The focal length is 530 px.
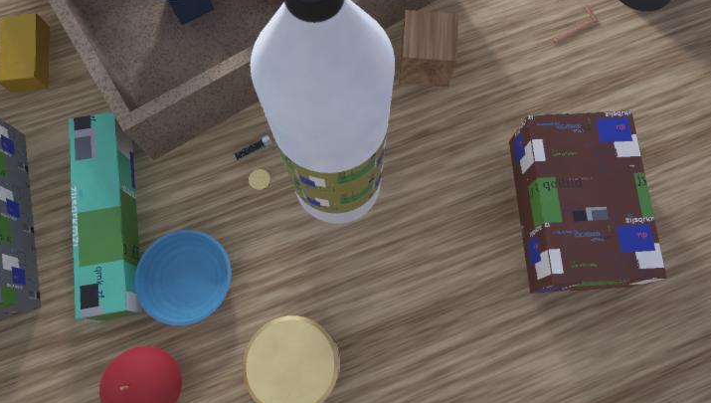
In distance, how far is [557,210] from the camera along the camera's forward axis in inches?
18.59

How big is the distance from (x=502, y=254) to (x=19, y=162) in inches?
19.32

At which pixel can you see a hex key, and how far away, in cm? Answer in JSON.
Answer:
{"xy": [580, 27], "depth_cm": 59.4}

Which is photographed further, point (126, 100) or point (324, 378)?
point (126, 100)

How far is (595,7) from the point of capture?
1.985 feet

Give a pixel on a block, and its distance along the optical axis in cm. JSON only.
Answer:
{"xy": [23, 53], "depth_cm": 56.4}

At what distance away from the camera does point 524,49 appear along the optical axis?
0.591 meters

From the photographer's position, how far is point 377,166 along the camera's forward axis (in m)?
0.434

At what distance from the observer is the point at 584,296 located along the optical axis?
51.5 centimetres

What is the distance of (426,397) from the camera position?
0.491 metres

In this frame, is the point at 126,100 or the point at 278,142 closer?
the point at 278,142

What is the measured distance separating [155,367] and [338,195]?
21.0 centimetres

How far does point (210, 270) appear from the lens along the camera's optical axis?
0.521 metres

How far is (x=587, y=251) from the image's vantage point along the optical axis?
0.462m

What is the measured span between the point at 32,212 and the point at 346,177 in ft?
1.140

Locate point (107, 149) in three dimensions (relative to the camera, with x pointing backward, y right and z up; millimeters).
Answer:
(-518, -238, 50)

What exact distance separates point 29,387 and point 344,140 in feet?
1.294

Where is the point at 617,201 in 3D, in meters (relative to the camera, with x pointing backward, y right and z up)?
(-0.474, 0.235, 0.000)

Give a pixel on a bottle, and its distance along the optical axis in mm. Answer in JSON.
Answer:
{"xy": [325, 93], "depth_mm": 296}

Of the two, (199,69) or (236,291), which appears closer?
(236,291)
